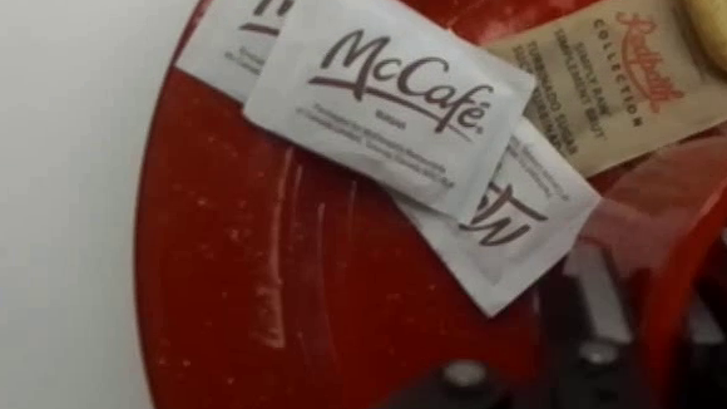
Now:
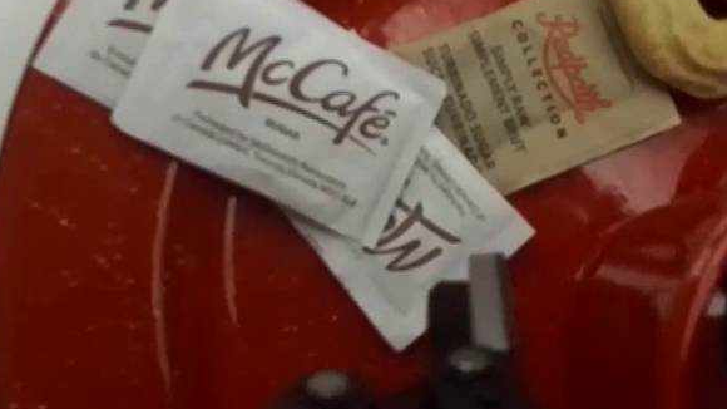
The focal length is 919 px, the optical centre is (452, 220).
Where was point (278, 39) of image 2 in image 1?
[387, 39]
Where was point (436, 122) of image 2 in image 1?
[525, 112]
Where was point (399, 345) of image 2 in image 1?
[491, 312]
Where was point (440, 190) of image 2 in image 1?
[528, 173]
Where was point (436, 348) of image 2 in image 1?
[550, 311]
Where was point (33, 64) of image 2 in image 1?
[175, 64]
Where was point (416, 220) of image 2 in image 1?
[507, 200]
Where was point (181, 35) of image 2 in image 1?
[303, 37]
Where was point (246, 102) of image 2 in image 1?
[359, 96]
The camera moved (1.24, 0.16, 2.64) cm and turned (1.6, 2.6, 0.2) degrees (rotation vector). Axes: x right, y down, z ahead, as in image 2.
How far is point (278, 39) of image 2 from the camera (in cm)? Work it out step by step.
Same point in image 1: (387, 39)
Lens distortion: small
Without the rotation = (387, 39) rotated by (-1.6, -2.6, -0.2) degrees = (345, 65)
Disparity in x = 345 - 278 = 67 px
Pixels from centre = 345 - 452 = -107 px
Depth = (focal length * move right - pixels from centre * move ahead) / disparity = (919 * 1.24 - (-107) * 2.64) / 67 = (1139.56 - (-282.48)) / 67 = 1422.04 / 67 = 21.2 cm
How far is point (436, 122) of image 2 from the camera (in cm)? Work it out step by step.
Same point in image 1: (525, 112)
Lens distortion: small
Without the rotation = (525, 112) rotated by (-1.6, -2.6, -0.2) degrees = (483, 138)
Disparity in x = 483 - 436 = 47 px
Pixels from centre = 483 - 452 = 31 px
Depth = (focal length * move right - pixels from centre * move ahead) / disparity = (919 * 1.24 - 31 * 2.64) / 47 = (1139.56 - 81.84) / 47 = 1057.72 / 47 = 22.5 cm
